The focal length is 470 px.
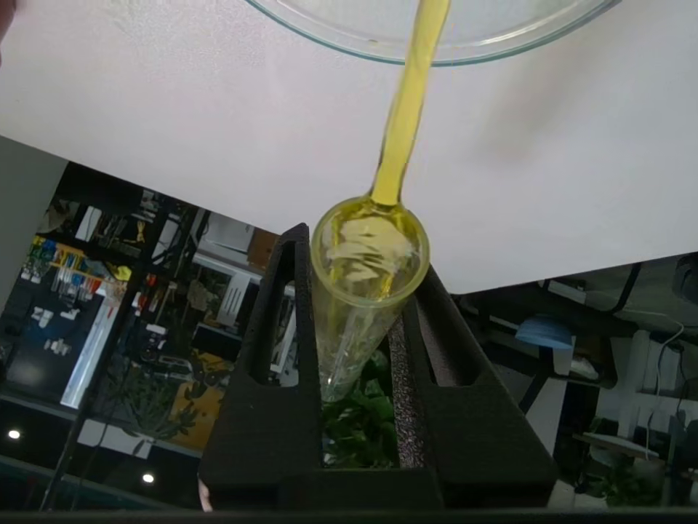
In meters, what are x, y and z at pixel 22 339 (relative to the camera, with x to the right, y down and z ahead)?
(-2.508, 0.597, 3.383)

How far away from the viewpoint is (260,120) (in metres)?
0.253

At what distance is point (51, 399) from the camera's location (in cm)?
345.4

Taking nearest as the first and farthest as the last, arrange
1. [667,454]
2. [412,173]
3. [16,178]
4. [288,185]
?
[412,173] → [288,185] → [16,178] → [667,454]

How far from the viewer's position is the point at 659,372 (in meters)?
3.095

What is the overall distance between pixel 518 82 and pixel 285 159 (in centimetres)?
16.0

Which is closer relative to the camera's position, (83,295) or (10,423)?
(83,295)

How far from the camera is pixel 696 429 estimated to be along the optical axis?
9.588 feet

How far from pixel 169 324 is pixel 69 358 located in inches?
56.17

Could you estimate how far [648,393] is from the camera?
3.117 meters

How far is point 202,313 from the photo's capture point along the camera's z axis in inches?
111.92

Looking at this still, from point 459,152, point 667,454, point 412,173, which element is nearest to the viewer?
point 459,152

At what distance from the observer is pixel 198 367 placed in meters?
2.762

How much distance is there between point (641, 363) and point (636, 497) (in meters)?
0.820

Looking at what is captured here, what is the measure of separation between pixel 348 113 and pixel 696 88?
0.127 metres

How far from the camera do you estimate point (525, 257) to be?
0.333m

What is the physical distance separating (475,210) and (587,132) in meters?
0.102

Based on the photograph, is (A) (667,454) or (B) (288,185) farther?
(A) (667,454)

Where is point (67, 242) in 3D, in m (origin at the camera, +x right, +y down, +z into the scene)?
(-1.219, -0.084, 1.922)

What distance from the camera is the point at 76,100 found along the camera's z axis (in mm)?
301

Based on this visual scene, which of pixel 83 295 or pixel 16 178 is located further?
pixel 83 295

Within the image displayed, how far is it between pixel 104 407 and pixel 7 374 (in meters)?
0.814

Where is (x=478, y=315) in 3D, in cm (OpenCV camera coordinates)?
(54.8, 22.7, 205.3)
